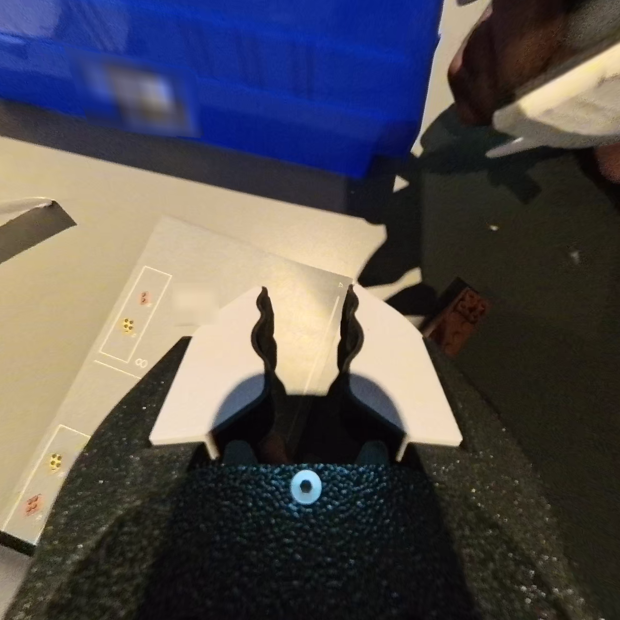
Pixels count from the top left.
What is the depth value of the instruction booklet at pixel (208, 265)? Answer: About 15.8 centimeters
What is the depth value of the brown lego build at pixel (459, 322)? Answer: About 13.9 centimeters
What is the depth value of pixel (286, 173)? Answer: About 17.5 centimeters
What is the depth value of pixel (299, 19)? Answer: About 9.2 centimeters
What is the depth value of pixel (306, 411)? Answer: About 14.2 centimeters
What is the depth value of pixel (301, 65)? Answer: About 10.9 centimeters
